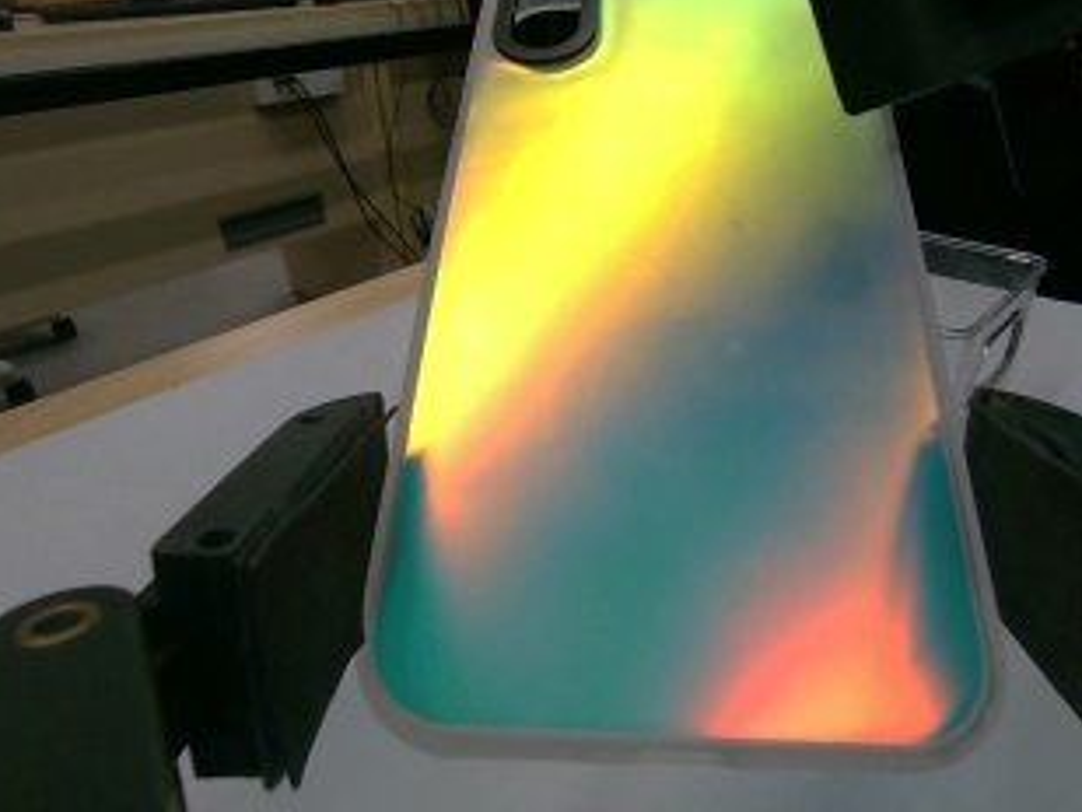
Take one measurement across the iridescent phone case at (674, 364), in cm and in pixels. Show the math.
True size: about 6.2 cm
Edges: (418, 364), (933, 364)
Size in the image = 933 - 418 = 515 px
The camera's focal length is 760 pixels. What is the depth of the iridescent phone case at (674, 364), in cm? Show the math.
Depth = focal length * true size / size in the image = 760 * 6.2 / 515 = 9.1 cm
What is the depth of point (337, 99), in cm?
148.1
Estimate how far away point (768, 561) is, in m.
0.085
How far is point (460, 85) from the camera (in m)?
1.665
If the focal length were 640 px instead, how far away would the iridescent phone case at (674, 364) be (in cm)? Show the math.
Depth = focal length * true size / size in the image = 640 * 6.2 / 515 = 7.7 cm
